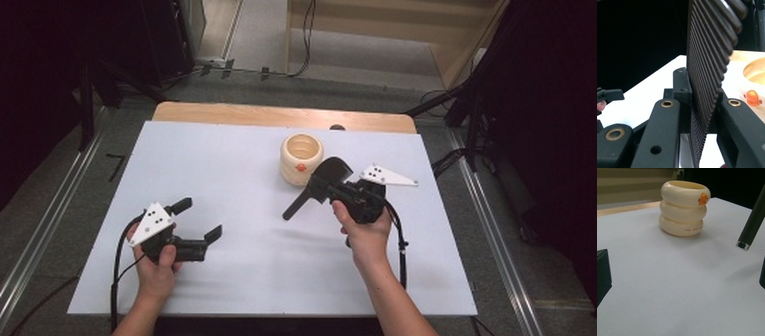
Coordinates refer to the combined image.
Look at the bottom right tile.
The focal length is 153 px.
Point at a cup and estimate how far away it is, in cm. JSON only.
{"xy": [683, 210], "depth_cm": 29.5}
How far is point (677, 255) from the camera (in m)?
0.273
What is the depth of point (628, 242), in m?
0.292
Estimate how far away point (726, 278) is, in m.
0.234
